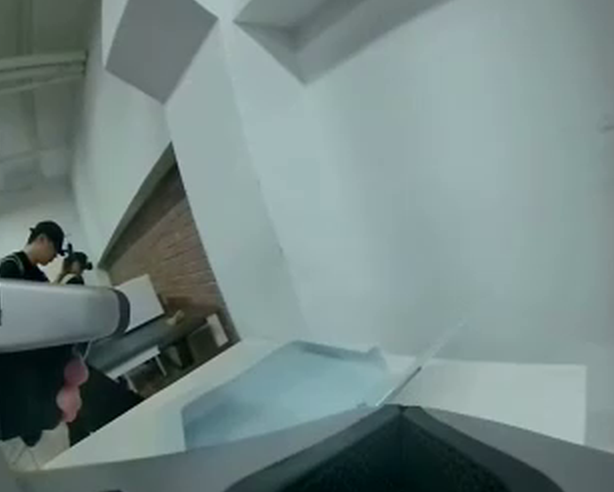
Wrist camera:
Looking at this photo, what's the depth of the surface at [179, 229]? Measure in m. Roughly is fine. 1.67m
Tell me the distance between the surface at [201, 253] and the surface at [405, 129]. Measure in m. Roughly is fine. 1.24m
So how far away from us is the surface at [407, 149] in this picture? Measure in m. Roughly is fine. 0.55m
Which is farther away in this picture, the surface at [239, 39] or the surface at [461, 19]? the surface at [239, 39]
What's the distance to the surface at [443, 11] from the camera position? Measure in m. Roughly is fine. 0.42m
The surface at [405, 129] closer than 1m to the lens? (yes/no) yes
